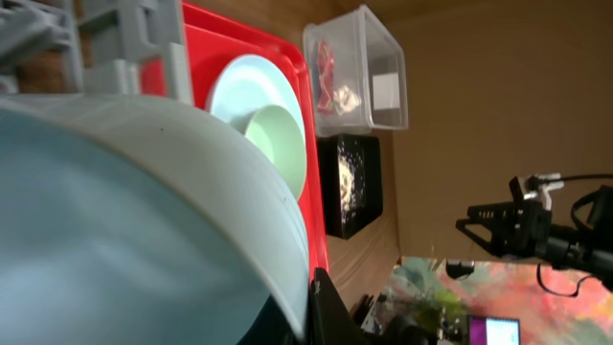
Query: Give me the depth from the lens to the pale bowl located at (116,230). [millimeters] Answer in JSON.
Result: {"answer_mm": 132}
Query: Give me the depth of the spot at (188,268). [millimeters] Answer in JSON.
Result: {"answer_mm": 142}
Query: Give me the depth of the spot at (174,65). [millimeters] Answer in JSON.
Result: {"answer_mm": 165}
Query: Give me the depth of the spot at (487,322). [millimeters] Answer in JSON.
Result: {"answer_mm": 2198}
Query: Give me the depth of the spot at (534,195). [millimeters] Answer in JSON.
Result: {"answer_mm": 458}
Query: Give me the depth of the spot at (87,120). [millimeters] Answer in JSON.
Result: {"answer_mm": 68}
